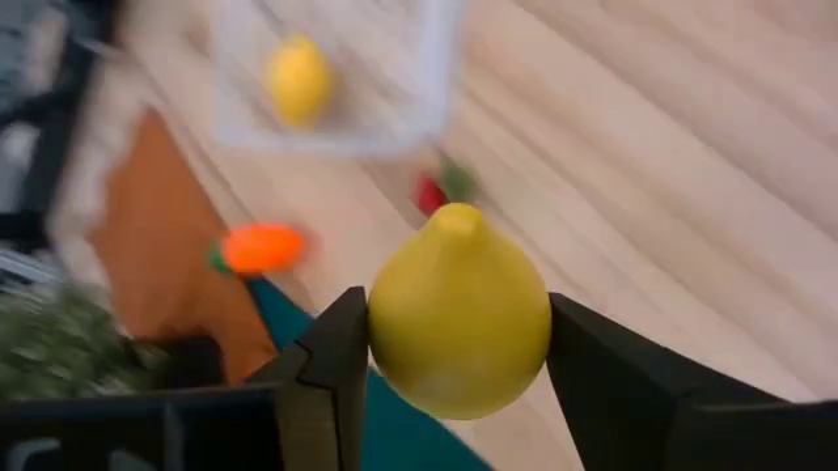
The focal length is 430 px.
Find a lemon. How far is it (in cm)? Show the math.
Location: (301, 83)
Edges: (284, 44), (316, 120)
Apparent size = √((316 - 284)² + (120 - 44)²) = 82 px
Real size ≈ 5.8 cm
Depth = focal length × real size / apparent size = 430 × 5.8 / 82 = 30.4 cm
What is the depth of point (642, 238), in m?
0.22
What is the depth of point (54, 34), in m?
0.59
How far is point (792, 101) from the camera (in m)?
0.18
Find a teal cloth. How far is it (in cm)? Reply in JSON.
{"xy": [409, 444], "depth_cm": 29.4}
